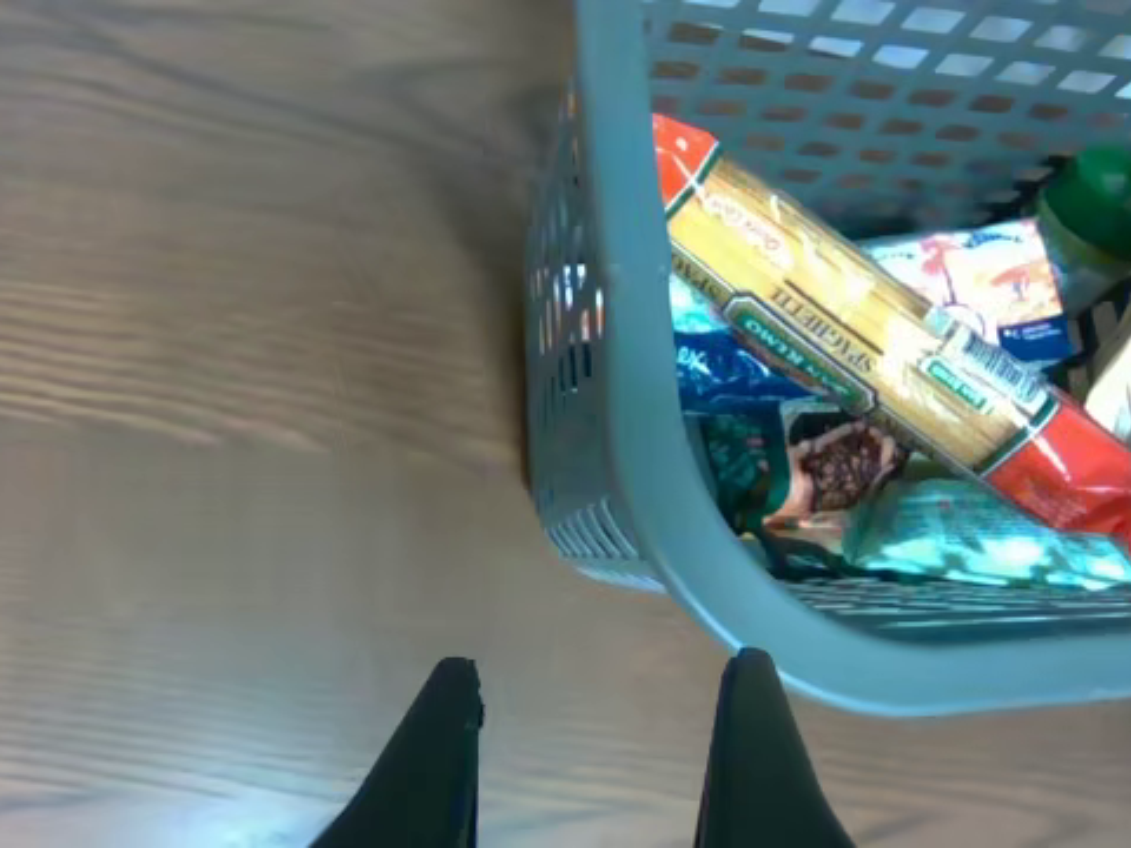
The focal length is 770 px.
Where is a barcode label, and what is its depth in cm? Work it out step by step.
Pixel: (993, 366)
Endpoints: (964, 344), (1042, 400)
Size in pixels = sqrt((1042 - 964)**2 + (400 - 344)**2) = 96 px
Real size ~ 3.8 cm
Distance = focal length * real size / size in pixels = 770 * 3.8 / 96 = 30.5 cm
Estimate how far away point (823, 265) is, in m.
0.336
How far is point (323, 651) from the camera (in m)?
0.409
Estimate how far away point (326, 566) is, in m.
0.420
